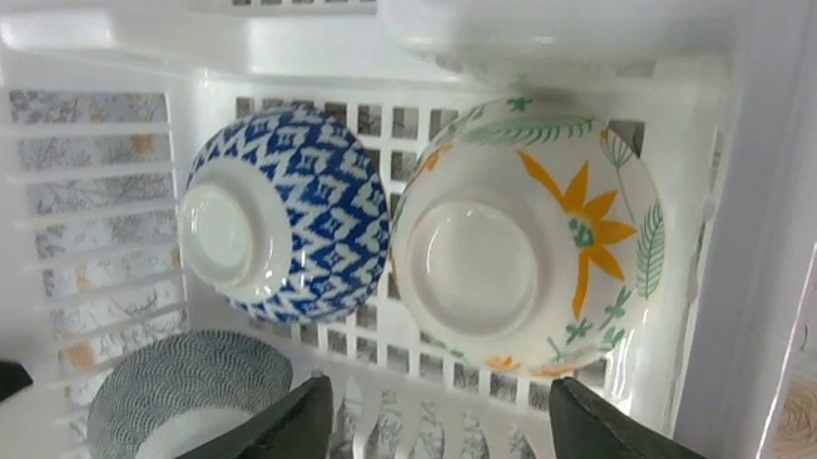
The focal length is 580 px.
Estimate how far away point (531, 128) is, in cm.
21.4
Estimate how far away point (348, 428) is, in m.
0.339
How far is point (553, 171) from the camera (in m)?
0.204
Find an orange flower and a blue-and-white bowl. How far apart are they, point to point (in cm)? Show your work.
Orange flower: at (591, 230), depth ≈ 20.5 cm
Blue-and-white bowl: at (281, 216), depth ≈ 26.3 cm
Difference across the image ≈ 12.6 cm
Depth difference = 26.3 - 20.5 = 5.8 cm
Distance = √(difference across the image² + depth difference²) = √(12.6² + 5.8²) = 13.9 cm
